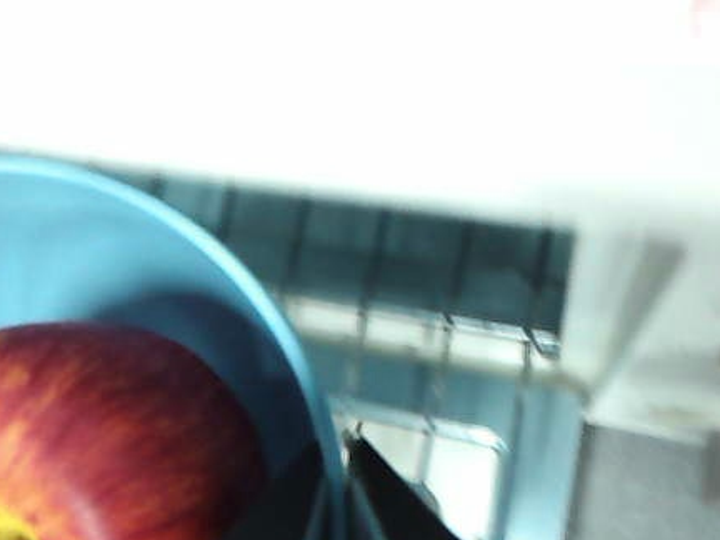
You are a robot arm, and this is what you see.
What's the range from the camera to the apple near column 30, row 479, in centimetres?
About 10.4 centimetres
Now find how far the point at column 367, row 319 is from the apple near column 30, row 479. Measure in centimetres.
About 13.6 centimetres
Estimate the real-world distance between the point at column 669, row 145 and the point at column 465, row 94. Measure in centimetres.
About 1.8 centimetres
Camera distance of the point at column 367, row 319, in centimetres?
About 23.1 centimetres
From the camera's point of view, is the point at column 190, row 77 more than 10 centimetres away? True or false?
False
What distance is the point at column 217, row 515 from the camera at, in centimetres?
About 11.2 centimetres
